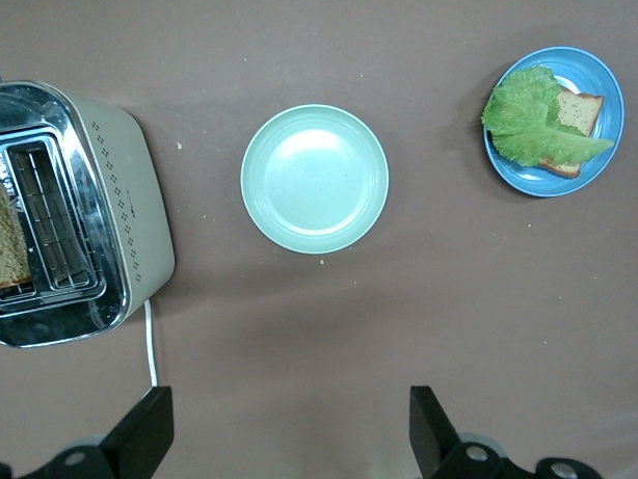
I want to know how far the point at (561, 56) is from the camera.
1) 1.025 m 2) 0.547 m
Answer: 2) 0.547 m
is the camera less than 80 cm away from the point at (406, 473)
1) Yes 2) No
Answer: 1) Yes
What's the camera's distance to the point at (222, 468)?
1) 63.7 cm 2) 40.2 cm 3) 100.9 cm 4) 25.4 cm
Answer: 1) 63.7 cm
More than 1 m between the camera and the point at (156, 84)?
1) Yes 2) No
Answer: 2) No
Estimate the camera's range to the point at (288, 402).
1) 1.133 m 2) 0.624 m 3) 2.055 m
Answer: 2) 0.624 m
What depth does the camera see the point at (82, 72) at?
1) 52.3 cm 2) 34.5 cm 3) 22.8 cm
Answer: 1) 52.3 cm
